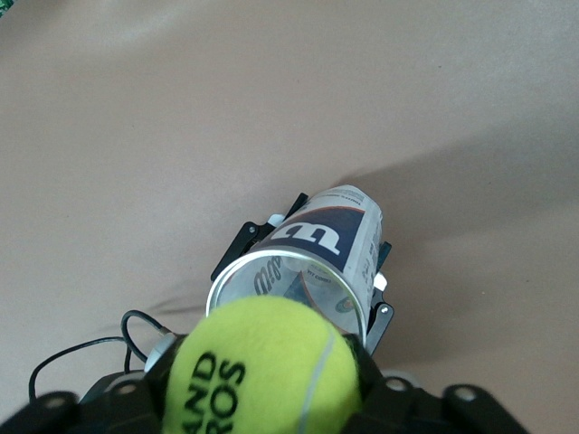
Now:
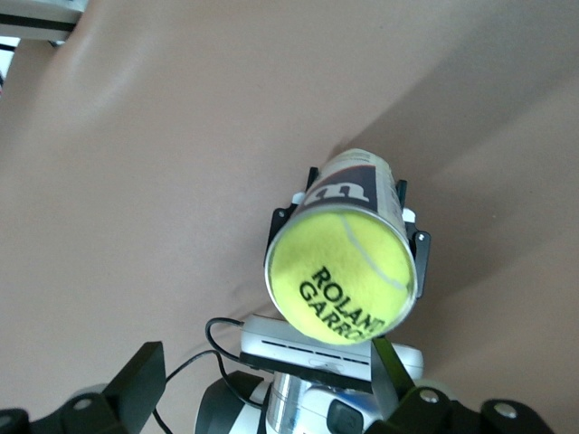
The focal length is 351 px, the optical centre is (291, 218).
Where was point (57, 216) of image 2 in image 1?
[37, 137]
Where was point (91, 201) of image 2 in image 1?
[81, 134]
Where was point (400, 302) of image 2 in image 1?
moved
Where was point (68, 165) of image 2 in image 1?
[71, 88]
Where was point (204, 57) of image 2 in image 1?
[255, 31]
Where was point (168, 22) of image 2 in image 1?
out of view
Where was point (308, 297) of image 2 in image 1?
moved
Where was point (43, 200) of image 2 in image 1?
[29, 115]
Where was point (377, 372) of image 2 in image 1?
on the gripper
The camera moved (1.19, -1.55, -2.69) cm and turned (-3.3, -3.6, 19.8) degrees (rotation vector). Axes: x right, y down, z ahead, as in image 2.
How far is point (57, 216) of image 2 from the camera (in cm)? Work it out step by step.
Match in image 1: (37, 137)
Lens distortion: small
Without the rotation = (37, 137) rotated by (3.3, 3.6, -19.8) degrees = (52, 204)
Parallax in y = 204 − 216 = -12 px
Pixels from centre = 204 − 218 = -14 px
Depth = (focal length × move down − pixels from centre × move ahead) / parallax = (351 × (-1.55) − (-14) × (-2.69)) / (-12) = (-544.05 − 37.66) / (-12) = -581.71 / (-12) = 48.5 cm
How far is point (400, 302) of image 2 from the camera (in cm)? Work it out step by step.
Match in image 1: it moved, so can't triangulate
Estimated depth ≈ 14.4 cm
